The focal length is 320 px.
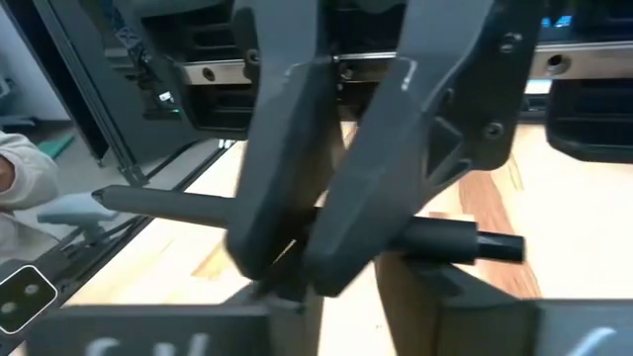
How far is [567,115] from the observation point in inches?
3.84

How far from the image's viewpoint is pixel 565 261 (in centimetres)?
28.2

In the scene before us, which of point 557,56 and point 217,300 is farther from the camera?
point 217,300

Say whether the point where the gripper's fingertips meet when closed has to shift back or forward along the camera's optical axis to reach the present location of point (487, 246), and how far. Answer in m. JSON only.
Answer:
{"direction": "back", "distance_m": 0.032}

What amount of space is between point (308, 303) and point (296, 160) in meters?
0.034

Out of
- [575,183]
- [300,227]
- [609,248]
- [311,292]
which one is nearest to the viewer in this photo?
[311,292]

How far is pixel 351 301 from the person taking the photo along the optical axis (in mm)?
275

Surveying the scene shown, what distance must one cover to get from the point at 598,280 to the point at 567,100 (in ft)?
0.821

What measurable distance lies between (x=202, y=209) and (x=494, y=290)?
75 millimetres

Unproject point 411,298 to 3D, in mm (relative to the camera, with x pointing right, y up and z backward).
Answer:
(20, -27, -71)

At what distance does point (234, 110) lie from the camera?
138 mm

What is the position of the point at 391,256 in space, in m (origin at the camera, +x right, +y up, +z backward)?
(0.018, -0.021, -0.084)

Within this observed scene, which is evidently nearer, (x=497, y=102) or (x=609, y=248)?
(x=497, y=102)

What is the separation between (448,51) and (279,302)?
0.065 m

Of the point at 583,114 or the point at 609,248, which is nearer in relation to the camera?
the point at 583,114

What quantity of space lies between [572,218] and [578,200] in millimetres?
37

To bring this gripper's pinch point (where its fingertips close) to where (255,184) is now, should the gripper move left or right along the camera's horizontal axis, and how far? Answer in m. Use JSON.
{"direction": "left", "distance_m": 0.026}

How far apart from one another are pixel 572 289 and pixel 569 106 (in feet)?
0.771

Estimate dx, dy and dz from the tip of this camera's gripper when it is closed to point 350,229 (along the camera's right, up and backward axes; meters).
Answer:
(-0.005, 0.008, 0.044)

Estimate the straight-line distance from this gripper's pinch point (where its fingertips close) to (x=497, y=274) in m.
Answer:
0.232

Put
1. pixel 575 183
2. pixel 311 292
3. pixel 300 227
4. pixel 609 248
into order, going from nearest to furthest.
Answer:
pixel 311 292 → pixel 300 227 → pixel 609 248 → pixel 575 183

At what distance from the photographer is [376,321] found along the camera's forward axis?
0.841 ft

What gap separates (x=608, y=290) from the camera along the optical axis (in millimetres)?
254

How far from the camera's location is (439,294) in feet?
0.197

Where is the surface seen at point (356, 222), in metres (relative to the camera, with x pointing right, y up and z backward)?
(0.007, -0.009, -0.065)

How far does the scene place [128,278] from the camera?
33.2 centimetres

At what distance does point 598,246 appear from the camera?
291 mm
